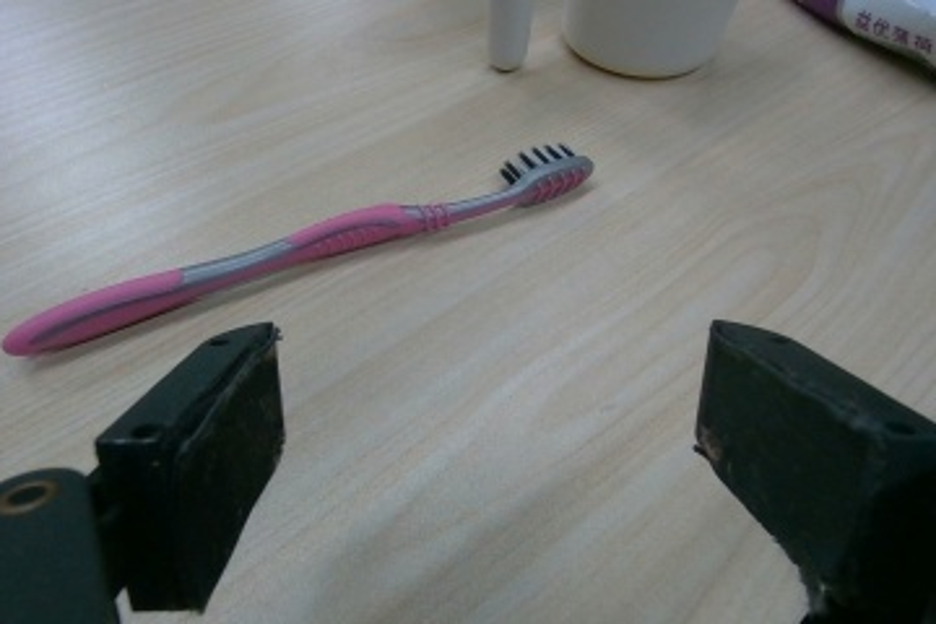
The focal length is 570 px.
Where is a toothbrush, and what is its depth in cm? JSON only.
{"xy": [549, 172], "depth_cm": 19.1}
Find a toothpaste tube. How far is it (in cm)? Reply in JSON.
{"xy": [934, 32], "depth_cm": 23.0}
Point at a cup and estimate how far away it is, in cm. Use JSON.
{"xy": [640, 37], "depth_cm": 23.0}
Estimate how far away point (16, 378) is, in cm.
15.1
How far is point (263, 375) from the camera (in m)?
0.091
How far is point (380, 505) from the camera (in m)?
0.132
